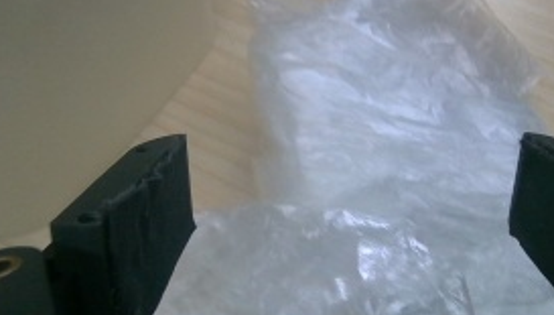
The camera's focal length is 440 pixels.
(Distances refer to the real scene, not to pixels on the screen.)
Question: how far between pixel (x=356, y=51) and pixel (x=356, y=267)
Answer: Approximately 6.8 centimetres.

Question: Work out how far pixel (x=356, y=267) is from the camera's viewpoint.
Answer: Approximately 10.5 centimetres.

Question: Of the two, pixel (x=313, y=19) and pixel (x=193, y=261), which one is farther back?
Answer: Pixel (x=193, y=261).

